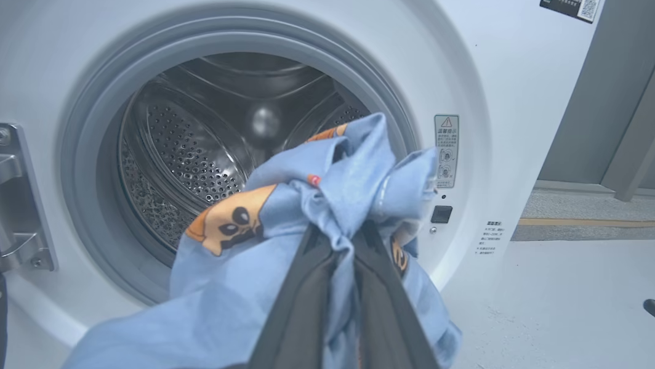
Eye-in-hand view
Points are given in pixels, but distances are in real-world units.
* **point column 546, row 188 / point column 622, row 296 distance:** 0.58 meters
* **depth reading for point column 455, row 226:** 0.34 meters
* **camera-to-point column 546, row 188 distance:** 1.39 meters
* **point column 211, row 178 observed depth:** 0.62 meters
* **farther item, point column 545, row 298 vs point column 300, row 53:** Point column 545, row 298
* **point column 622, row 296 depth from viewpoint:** 0.95 meters
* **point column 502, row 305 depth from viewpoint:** 0.88 meters
